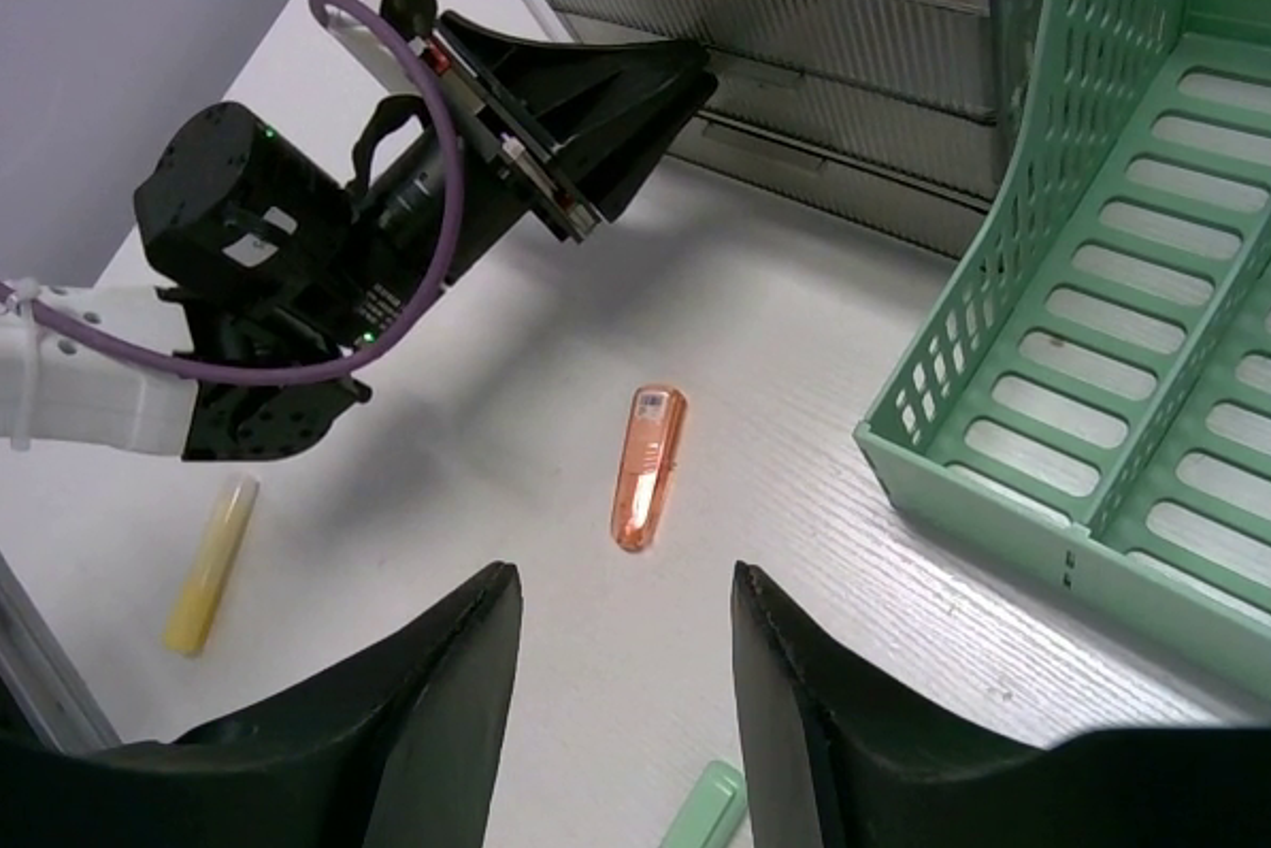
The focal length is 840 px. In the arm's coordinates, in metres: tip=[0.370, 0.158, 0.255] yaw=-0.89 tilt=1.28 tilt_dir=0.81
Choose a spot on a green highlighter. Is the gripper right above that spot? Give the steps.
Green highlighter: at (710, 819)
Going straight down, the gripper lands at: (869, 718)
Offset right in the image: about -0.068 m
Offset up in the image: about -0.041 m
Image right, in the arm's axes = (cos(yaw), sin(yaw)) = (cos(-0.89), sin(-0.89)) = (0.629, -0.777)
Image up, in the arm's axes = (-sin(yaw), cos(yaw)) = (0.777, 0.629)
Move = offset right * image right + offset up * image up = -0.068 * (0.629, -0.777) + (-0.041) * (0.777, 0.629) = (-0.075, 0.027) m
Goal = tip + move = (0.370, 0.158) + (-0.075, 0.027) = (0.295, 0.185) m
Distance to move = sqrt((-0.075)^2 + 0.027^2) = 0.080 m
Lined up (within 0.02 m)? 0.080 >= 0.02, so no
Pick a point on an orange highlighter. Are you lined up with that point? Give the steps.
Orange highlighter: at (656, 405)
Going straight down, the gripper lands at: (869, 718)
Offset right in the image: about -0.092 m
Offset up in the image: about 0.157 m
Image right, in the arm's axes = (cos(yaw), sin(yaw)) = (cos(-0.89), sin(-0.89)) = (0.629, -0.777)
Image up, in the arm's axes = (-sin(yaw), cos(yaw)) = (0.777, 0.629)
Move = offset right * image right + offset up * image up = -0.092 * (0.629, -0.777) + 0.157 * (0.777, 0.629) = (0.064, 0.170) m
Goal = tip + move = (0.370, 0.158) + (0.064, 0.170) = (0.434, 0.328) m
Distance to move = sqrt(0.064^2 + 0.170^2) = 0.182 m
Lined up (within 0.02 m)? 0.182 >= 0.02, so no
